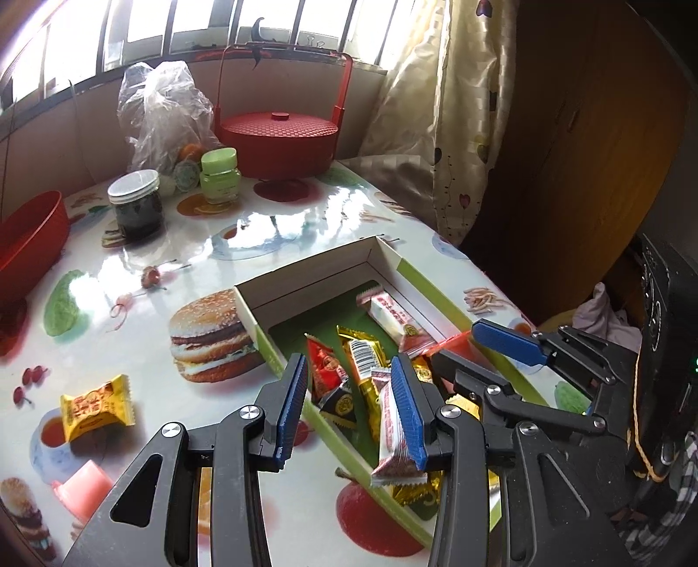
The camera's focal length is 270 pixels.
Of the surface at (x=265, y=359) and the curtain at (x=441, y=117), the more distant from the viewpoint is the curtain at (x=441, y=117).
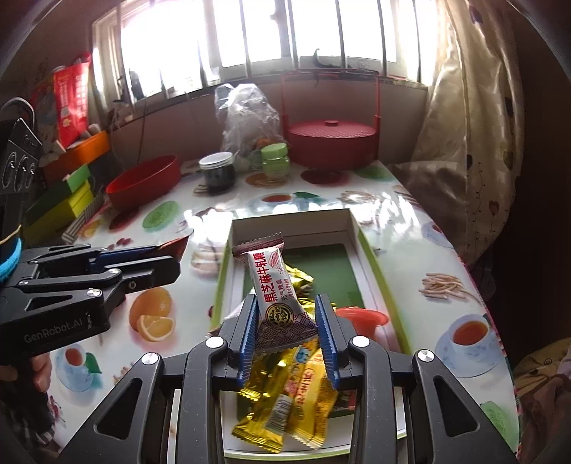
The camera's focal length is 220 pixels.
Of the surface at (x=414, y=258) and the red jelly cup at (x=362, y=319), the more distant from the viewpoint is the surface at (x=414, y=258).
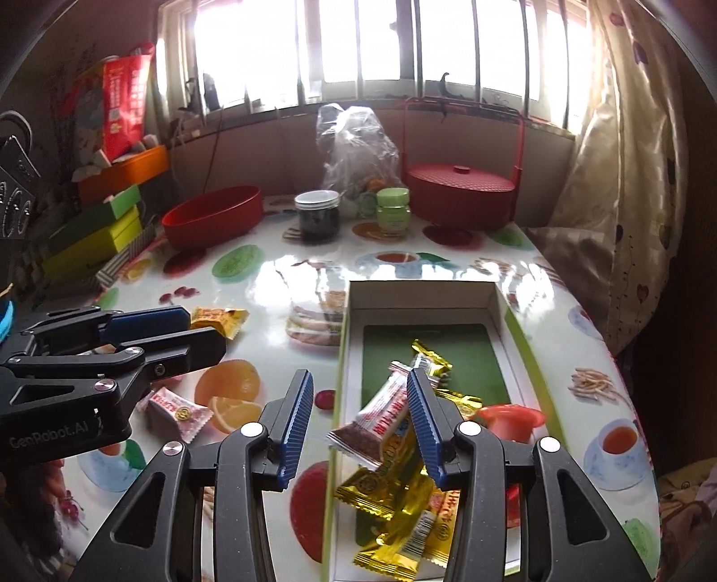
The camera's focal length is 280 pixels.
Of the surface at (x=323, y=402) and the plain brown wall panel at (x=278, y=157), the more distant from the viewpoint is the plain brown wall panel at (x=278, y=157).
